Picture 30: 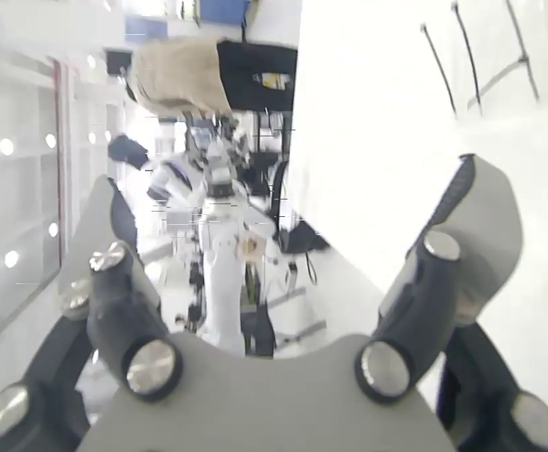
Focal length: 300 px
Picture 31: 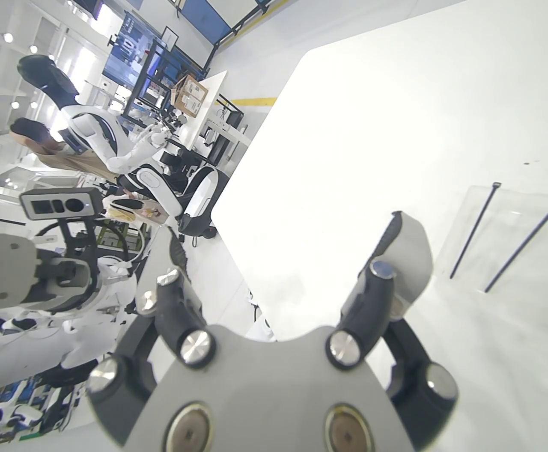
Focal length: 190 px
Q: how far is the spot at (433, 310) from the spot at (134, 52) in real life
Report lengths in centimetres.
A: Approximately 480.0 cm.
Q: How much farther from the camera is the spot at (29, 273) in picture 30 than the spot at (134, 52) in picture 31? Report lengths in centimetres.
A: 173.4 cm.
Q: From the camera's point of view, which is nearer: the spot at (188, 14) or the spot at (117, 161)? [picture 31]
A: The spot at (117, 161).
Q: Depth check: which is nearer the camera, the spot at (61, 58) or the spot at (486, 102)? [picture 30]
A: The spot at (486, 102).
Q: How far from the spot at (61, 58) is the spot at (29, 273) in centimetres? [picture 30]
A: Approximately 315.5 cm.
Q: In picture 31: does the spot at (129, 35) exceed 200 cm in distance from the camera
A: Yes.
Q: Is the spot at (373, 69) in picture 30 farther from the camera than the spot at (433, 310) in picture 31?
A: Yes.
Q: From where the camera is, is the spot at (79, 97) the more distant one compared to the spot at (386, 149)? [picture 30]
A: Yes.
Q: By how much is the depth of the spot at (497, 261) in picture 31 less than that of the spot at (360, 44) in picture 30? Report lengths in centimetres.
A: 25.4 cm.
